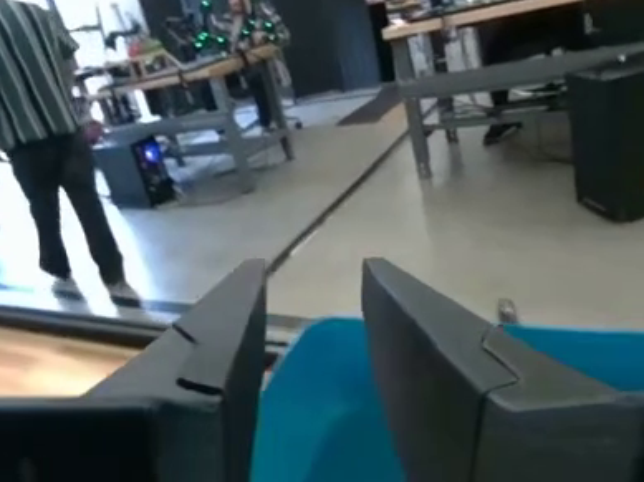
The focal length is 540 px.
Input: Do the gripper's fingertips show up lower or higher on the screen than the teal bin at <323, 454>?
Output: higher
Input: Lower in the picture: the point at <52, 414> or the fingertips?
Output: the point at <52, 414>
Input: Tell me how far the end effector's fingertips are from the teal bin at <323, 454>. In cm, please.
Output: 26.2 cm
